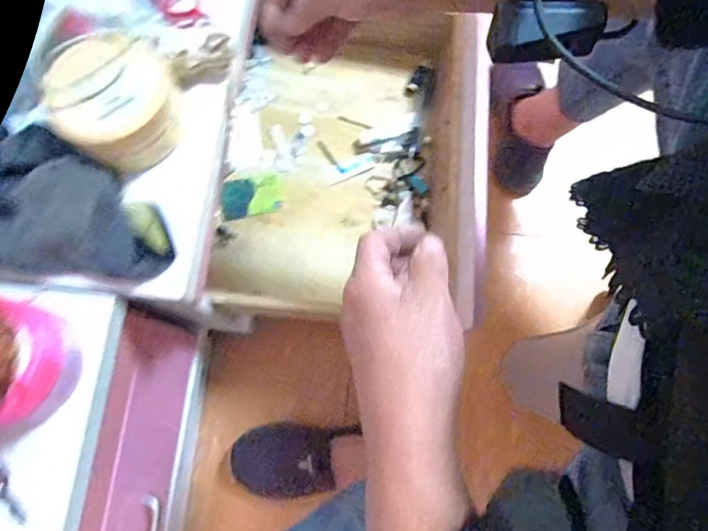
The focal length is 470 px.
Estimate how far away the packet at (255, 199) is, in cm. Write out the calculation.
Edges: (220, 202), (283, 189)
Real size ≈ 8.4 cm
Size in pixels = √((283 - 220)² + (202 - 189)²) = 64 px
Distance = focal length · real size / size in pixels = 470 · 8.4 / 64 = 61.7 cm
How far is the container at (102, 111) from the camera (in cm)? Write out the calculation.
Edges: (117, 31), (118, 172)
Real size ≈ 11.2 cm
Size in pixels = √((118 - 117)² + (172 - 31)²) = 141 px
Distance = focal length · real size / size in pixels = 470 · 11.2 / 141 = 37.3 cm
